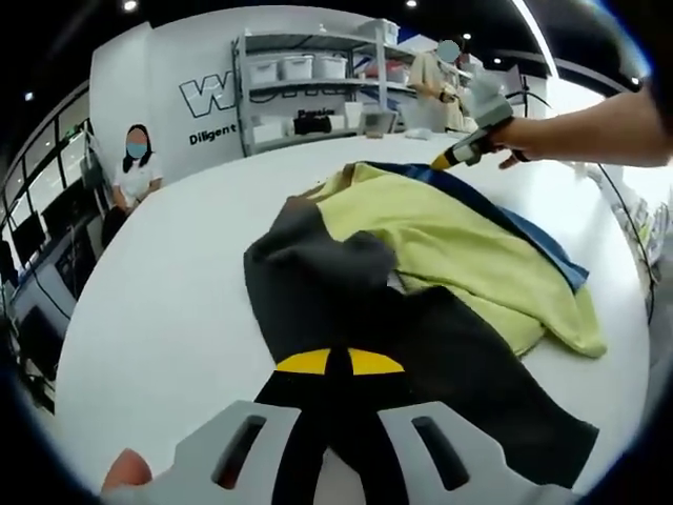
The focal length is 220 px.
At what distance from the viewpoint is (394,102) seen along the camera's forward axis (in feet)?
9.068

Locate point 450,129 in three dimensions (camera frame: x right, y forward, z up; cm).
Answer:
(82.0, 135.3, 92.1)

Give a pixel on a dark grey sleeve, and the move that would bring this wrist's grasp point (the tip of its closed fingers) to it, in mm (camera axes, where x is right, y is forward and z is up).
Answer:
(315, 295), offset (-14, 15, 23)

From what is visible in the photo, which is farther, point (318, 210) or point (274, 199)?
point (274, 199)

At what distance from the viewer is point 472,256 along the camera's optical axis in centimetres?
16.8

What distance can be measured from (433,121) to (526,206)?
1388mm

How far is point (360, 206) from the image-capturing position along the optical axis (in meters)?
0.236

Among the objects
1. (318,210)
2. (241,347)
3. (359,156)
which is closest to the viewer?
(241,347)

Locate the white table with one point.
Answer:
(147, 316)

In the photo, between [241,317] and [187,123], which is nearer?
[241,317]

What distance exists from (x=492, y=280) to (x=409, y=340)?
0.311 feet

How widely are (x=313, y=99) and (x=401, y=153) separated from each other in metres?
2.322

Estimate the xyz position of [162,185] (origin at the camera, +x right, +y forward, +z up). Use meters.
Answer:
(-1.891, 1.714, 0.703)

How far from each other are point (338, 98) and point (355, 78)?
1.272 ft

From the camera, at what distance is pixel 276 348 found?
12.5cm

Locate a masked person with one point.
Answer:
(135, 168)

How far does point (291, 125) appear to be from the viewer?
5.881ft

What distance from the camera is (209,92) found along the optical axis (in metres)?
1.561

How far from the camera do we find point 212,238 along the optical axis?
0.833 ft

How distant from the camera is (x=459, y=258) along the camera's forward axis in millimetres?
170
